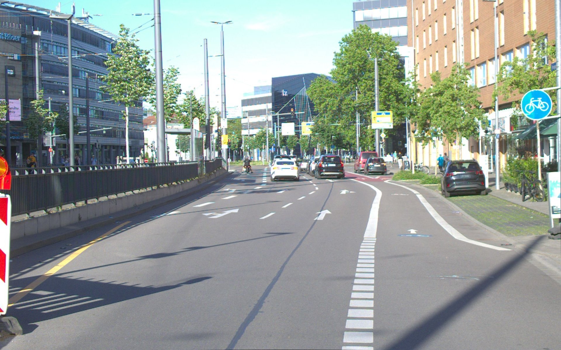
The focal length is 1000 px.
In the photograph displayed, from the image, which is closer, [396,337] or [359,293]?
[396,337]

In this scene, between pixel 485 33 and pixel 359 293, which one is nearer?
pixel 359 293

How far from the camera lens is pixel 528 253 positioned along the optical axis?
17473 millimetres

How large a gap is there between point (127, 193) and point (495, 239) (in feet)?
39.5

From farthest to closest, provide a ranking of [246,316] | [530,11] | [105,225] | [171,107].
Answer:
[530,11] → [171,107] → [105,225] → [246,316]

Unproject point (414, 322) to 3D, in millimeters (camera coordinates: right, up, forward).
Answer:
(1301, -1445, 9604)

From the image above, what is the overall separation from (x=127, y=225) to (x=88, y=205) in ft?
3.49

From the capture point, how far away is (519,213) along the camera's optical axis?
98.6 feet

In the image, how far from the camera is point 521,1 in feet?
206

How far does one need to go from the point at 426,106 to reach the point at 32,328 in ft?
195

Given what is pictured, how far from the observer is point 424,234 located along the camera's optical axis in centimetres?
2233

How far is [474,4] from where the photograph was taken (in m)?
77.2

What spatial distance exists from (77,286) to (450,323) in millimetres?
4871

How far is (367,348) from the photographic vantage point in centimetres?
827

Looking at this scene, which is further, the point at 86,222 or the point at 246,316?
the point at 86,222

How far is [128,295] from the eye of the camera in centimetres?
1141

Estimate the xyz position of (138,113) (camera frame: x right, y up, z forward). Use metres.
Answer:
(-5.03, 2.05, 35.88)

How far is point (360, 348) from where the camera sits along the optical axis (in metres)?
8.40

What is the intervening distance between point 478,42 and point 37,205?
61079 millimetres

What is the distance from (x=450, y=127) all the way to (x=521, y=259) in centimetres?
4227

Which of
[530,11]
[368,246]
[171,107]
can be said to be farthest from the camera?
[530,11]

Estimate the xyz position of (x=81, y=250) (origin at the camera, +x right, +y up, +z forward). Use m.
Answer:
(-3.40, -1.36, 17.23)

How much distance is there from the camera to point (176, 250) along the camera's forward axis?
1734 centimetres
